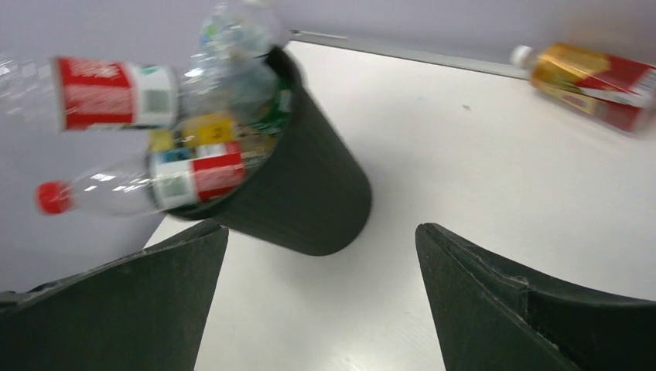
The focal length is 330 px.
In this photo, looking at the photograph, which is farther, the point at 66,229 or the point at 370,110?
the point at 66,229

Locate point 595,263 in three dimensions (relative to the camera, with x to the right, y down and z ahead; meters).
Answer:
(0.308, 0.090, 0.376)

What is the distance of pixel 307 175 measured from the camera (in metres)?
0.379

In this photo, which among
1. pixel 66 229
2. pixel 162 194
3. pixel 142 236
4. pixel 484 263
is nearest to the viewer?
pixel 484 263

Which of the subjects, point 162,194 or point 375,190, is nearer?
point 162,194

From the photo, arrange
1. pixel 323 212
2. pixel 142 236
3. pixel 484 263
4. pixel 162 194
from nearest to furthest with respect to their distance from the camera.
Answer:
pixel 484 263 → pixel 162 194 → pixel 323 212 → pixel 142 236

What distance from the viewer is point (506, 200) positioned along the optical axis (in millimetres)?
453

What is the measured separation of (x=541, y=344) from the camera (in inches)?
2.54

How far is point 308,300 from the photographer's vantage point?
535 mm

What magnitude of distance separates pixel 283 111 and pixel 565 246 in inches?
14.56

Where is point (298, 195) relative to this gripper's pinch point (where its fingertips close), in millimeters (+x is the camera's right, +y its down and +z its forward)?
(-29, -5, 234)

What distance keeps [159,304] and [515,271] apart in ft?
0.316

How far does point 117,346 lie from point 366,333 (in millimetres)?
445

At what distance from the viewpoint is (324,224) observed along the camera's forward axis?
45.7 cm

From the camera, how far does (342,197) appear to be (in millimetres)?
460

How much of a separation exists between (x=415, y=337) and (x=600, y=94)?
37.8cm

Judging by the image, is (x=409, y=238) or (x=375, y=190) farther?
(x=375, y=190)

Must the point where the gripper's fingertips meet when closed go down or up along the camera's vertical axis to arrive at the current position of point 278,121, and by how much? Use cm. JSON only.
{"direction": "up", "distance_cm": 8.7}

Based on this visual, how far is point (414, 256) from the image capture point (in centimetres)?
48.2

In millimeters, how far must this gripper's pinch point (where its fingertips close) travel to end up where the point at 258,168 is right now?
181

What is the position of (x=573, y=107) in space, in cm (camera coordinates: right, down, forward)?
(34.7, -10.7, 46.1)

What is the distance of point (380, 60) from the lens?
68.9 cm

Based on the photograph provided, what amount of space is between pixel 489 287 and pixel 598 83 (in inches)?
17.66

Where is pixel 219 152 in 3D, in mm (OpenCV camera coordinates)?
(-113, -34, 357)

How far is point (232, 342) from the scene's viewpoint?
0.573 meters

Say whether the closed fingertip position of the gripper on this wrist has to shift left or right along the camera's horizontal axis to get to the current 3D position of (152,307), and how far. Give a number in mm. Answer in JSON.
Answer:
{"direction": "left", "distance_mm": 43}

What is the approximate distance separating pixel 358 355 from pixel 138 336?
0.439 m
